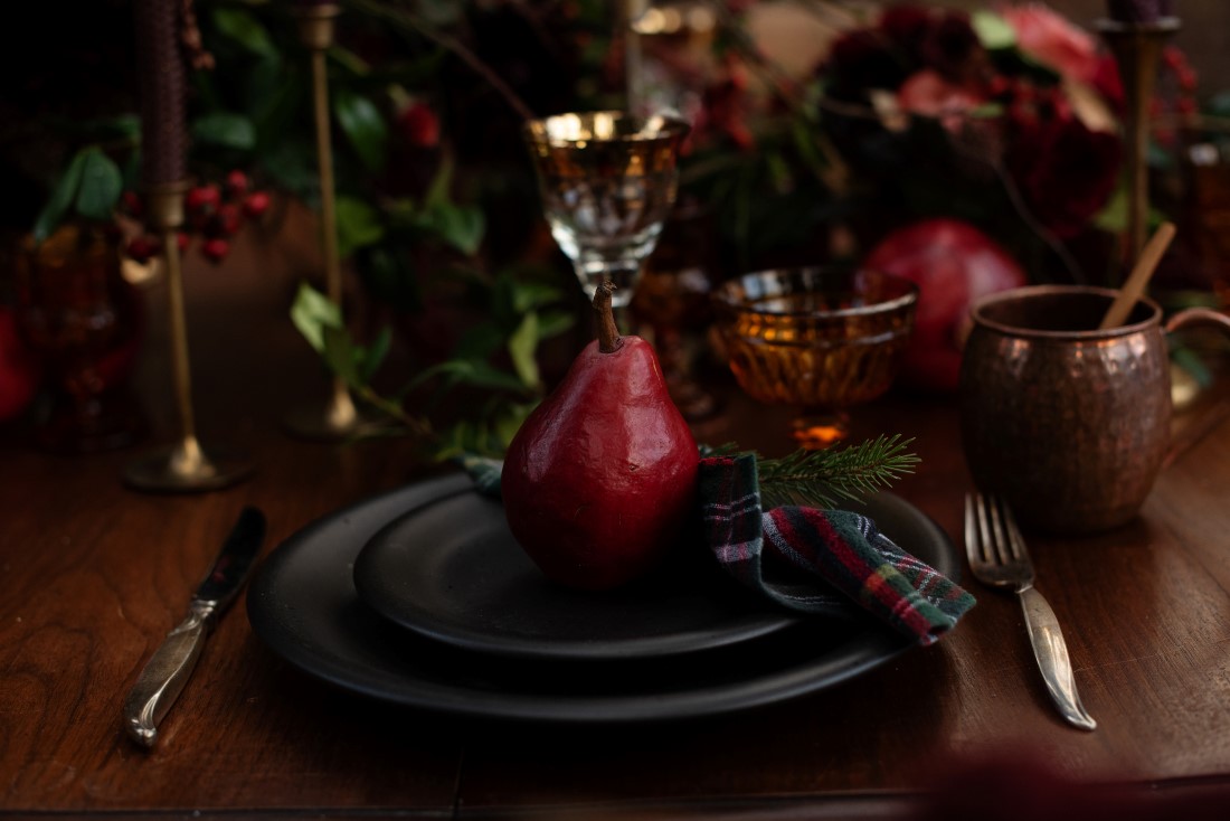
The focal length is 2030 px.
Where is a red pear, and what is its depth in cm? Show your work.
Location: (602, 465)
Opposite edges: (585, 588), (612, 285)
Apparent size = sqrt((612 - 585)^2 + (588 - 285)^2) = 304 px
Actual size: about 11.3 cm
Distance from the camera = focal length * actual size / apparent size = 2030 * 11.3 / 304 = 75.5 cm
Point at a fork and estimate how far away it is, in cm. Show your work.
Location: (1018, 575)
Opposite edges: (971, 493), (1086, 727)
Apparent size = sqrt((1086 - 971)^2 + (727 - 493)^2) = 261 px
Actual size: about 10.7 cm
Distance from the camera = focal length * actual size / apparent size = 2030 * 10.7 / 261 = 83.2 cm
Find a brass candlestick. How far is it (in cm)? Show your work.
Location: (186, 451)
Opposite edges: (167, 185), (188, 490)
Apparent size = sqrt((188 - 167)^2 + (490 - 185)^2) = 306 px
Actual size: about 15.4 cm
Distance from the camera = focal length * actual size / apparent size = 2030 * 15.4 / 306 = 102.2 cm
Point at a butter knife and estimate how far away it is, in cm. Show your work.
Location: (191, 630)
Opposite edges: (132, 736), (259, 512)
Apparent size = sqrt((259 - 132)^2 + (736 - 512)^2) = 257 px
Actual size: about 10.0 cm
Distance from the camera = focal length * actual size / apparent size = 2030 * 10.0 / 257 = 79.0 cm
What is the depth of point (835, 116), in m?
1.212
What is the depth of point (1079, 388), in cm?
85.7
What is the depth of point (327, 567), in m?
0.810
